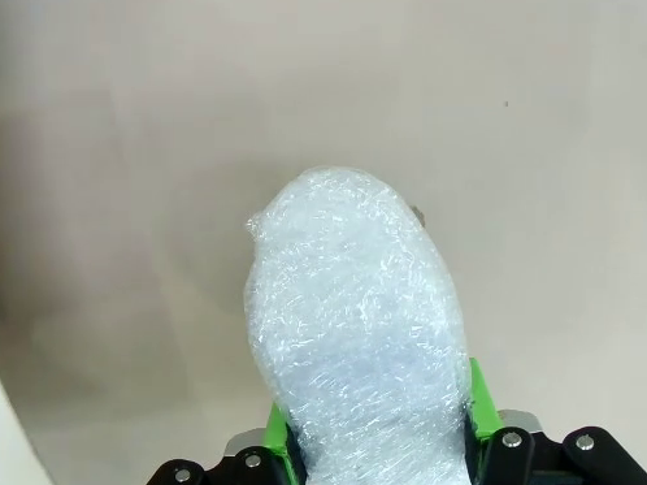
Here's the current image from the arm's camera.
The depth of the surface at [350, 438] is 12 centimetres.
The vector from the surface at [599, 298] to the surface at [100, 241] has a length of 36 centimetres.
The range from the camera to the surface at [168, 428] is 31 centimetres.
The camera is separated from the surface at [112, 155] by 28 centimetres.
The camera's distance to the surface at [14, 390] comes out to 30 centimetres.
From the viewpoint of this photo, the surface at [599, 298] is 32 centimetres away.
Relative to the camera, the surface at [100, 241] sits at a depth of 29 centimetres.
